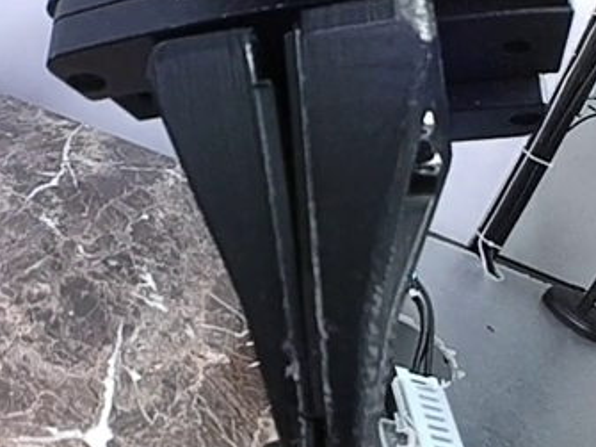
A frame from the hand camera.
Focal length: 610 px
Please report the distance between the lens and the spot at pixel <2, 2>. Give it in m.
0.643 metres

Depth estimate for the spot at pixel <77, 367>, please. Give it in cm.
32.0 centimetres

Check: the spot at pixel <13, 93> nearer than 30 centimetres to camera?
No

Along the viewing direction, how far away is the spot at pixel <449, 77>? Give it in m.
0.126 metres

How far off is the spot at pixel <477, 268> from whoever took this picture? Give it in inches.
29.7 inches

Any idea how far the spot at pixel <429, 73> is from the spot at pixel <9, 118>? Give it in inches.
22.5 inches

